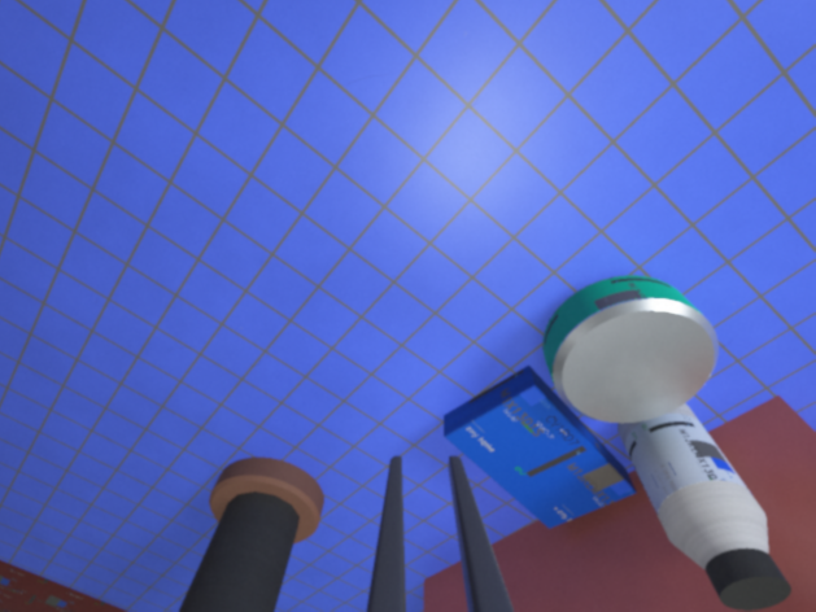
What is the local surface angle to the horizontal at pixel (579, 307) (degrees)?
approx. 90 degrees

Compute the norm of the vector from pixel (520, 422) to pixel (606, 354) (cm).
approx. 7.5 centimetres

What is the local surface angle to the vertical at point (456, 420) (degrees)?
approx. 1 degree

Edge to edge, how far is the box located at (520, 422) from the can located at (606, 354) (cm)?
approx. 0.9 centimetres

